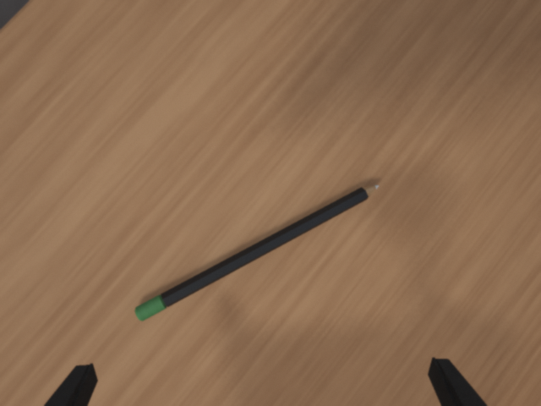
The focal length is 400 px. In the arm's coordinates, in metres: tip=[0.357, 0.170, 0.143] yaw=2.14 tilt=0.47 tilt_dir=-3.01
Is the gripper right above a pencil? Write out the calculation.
Pencil: at (251, 254)
Going straight down, the gripper lands at: (222, 280)
Gap right in the image ≈ 0.015 m
Gap up in the image ≈ 0.016 m
Image right, in the arm's axes = (cos(yaw), sin(yaw)) = (cos(2.14), sin(2.14)) = (-0.539, 0.842)
Image up, in the arm's axes = (-sin(yaw), cos(yaw)) = (-0.842, -0.539)
Move = gap right × image right + gap up × image up = 0.015 × (-0.539, 0.842) + 0.016 × (-0.842, -0.539) = (-0.022, 0.004) m
Target = tip + move = (0.357, 0.170) + (-0.022, 0.004) = (0.335, 0.174) m
Length of the move = √((-0.022)² + 0.004²) = 0.022 m
Lined up (within 0.02 m)? 0.022 ≥ 0.02, so no
